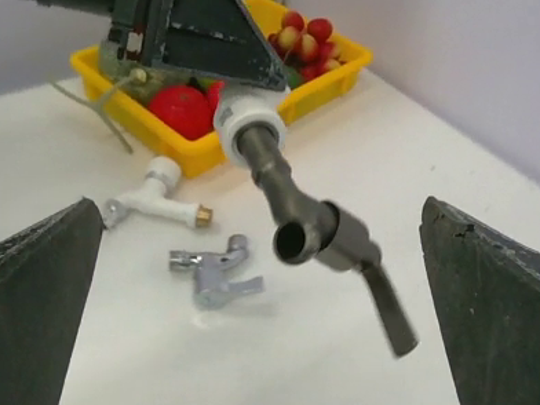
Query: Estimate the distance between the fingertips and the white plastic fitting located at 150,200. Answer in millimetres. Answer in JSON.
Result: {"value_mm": 445}
